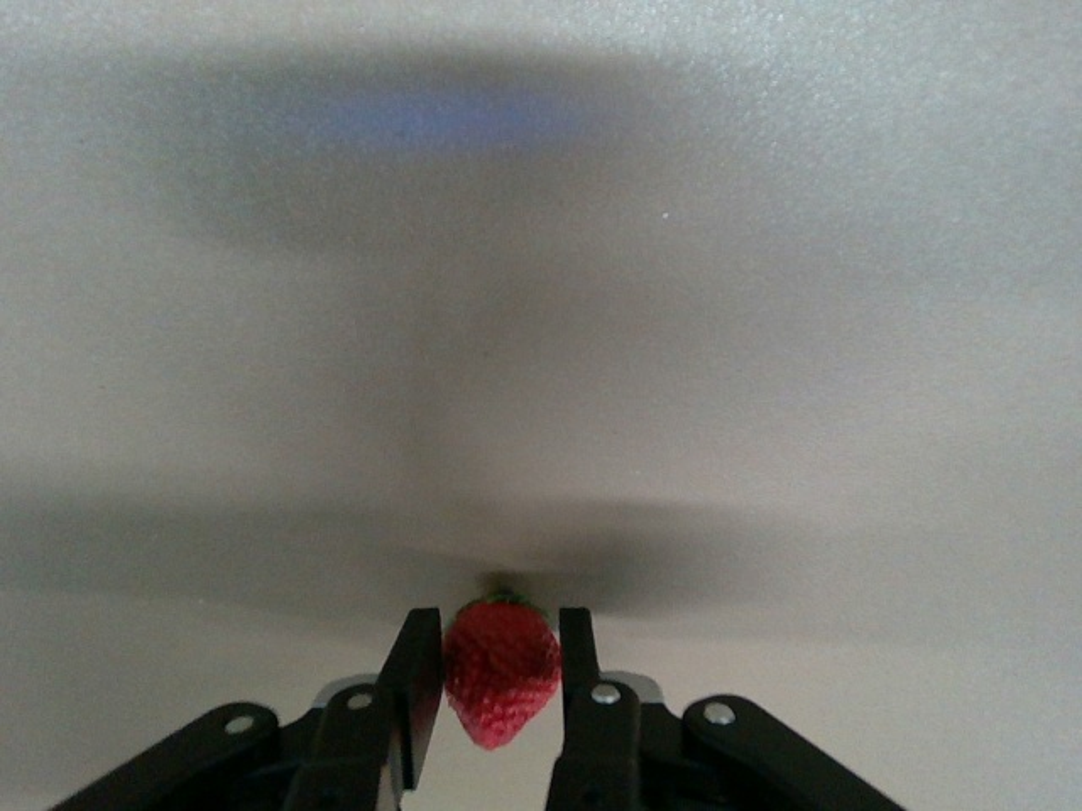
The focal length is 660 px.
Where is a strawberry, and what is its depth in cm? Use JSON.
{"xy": [499, 668], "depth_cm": 14.9}
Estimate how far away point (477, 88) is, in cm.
12.0
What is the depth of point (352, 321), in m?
0.141
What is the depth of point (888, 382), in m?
0.141
